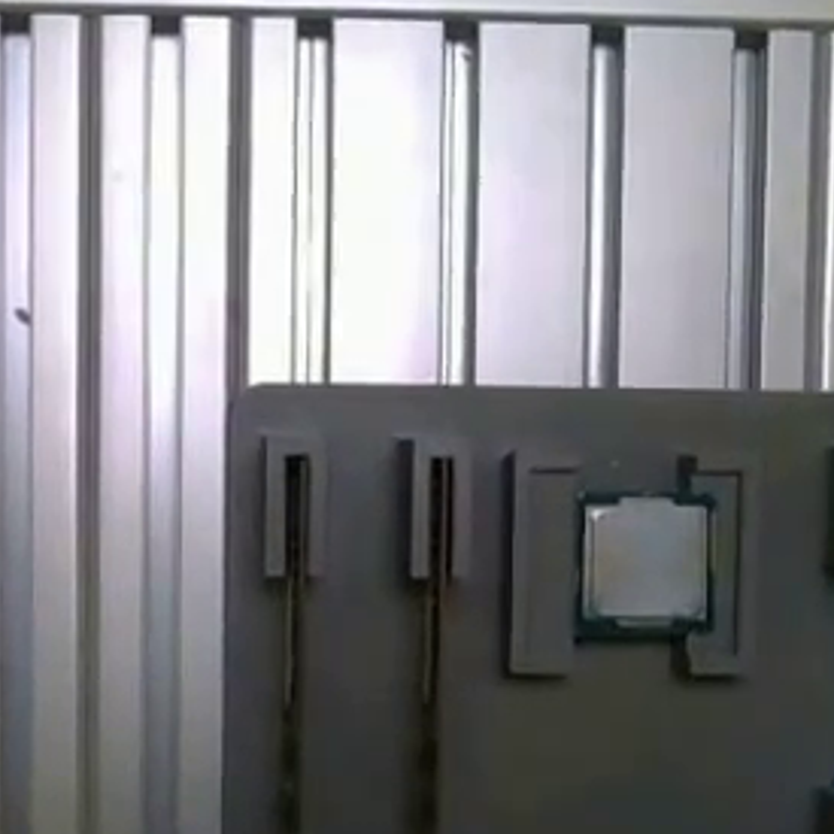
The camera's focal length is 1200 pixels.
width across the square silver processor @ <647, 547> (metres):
0.033
